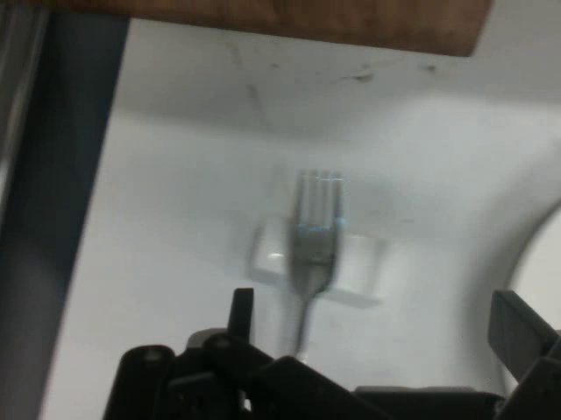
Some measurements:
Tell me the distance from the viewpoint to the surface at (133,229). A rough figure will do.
I'd estimate 32 centimetres.
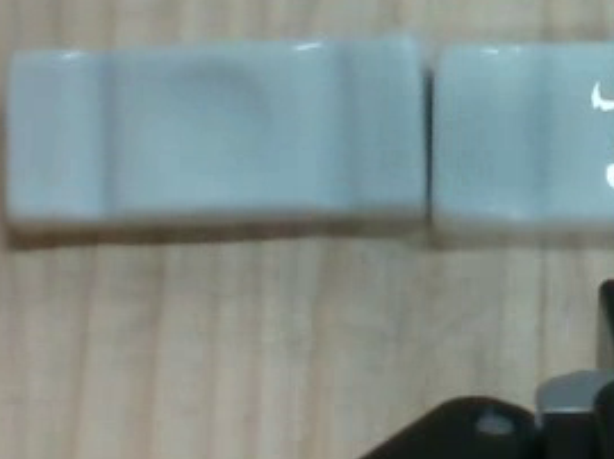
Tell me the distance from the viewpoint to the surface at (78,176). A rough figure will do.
I'd estimate 36 centimetres.
